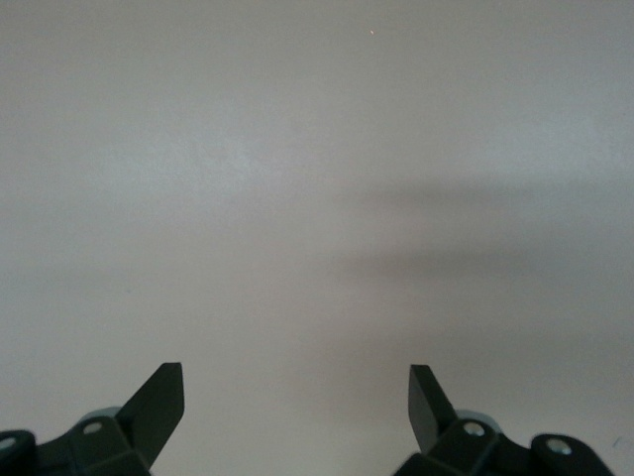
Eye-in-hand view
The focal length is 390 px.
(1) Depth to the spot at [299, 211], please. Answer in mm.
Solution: I'd estimate 514 millimeters.
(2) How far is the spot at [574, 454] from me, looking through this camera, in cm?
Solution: Maybe 8.9 centimeters.
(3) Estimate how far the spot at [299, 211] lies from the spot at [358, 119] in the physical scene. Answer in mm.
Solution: Looks like 140 millimeters.
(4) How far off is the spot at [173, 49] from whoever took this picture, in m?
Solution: Somewhere near 0.486 meters.
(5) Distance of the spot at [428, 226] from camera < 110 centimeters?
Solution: yes
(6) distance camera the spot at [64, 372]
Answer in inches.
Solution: The spot at [64, 372] sits about 22.7 inches away.
